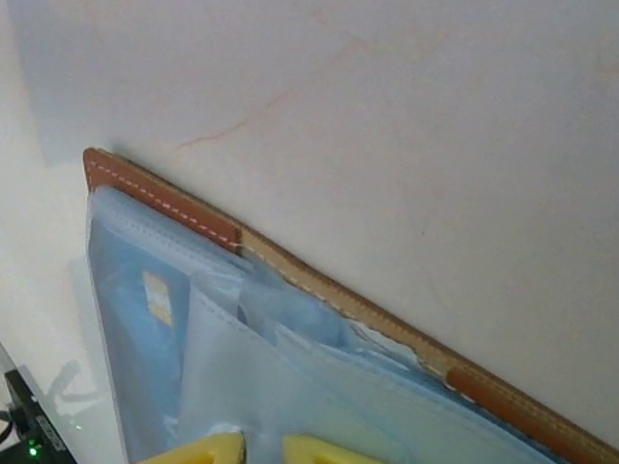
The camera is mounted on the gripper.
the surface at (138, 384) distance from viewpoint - 136 mm
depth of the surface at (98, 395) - 227 mm
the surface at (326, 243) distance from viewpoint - 82 mm
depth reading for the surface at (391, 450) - 78 mm
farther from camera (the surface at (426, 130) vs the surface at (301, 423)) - the surface at (301, 423)
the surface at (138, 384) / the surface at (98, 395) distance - 108 mm
